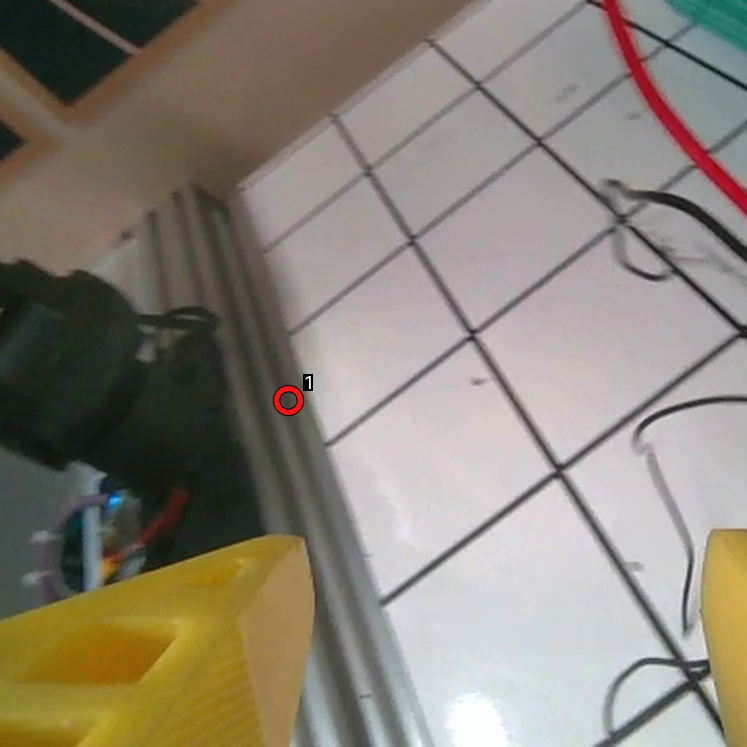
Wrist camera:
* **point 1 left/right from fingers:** 12.0 cm to the left
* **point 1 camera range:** 44.3 cm
